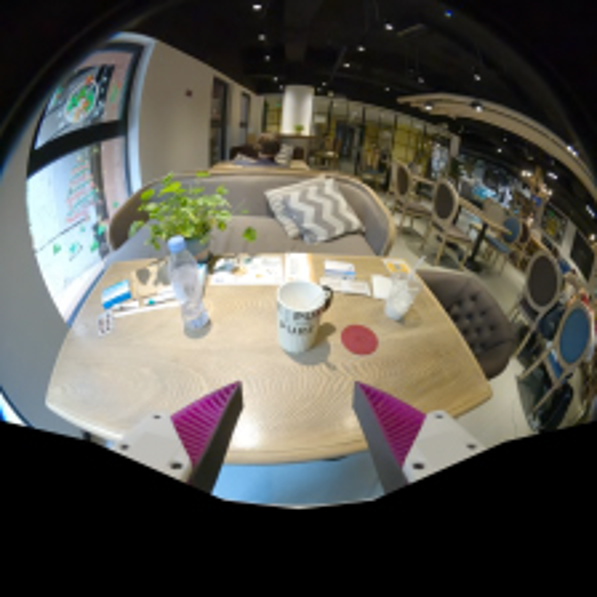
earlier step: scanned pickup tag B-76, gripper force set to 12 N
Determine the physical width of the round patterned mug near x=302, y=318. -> 77 mm
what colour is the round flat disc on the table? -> it's a dull red.
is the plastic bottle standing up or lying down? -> it's standing upright on the table.
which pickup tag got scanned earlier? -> B-76
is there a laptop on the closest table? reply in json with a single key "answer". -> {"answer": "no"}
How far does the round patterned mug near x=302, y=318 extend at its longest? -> 134 mm
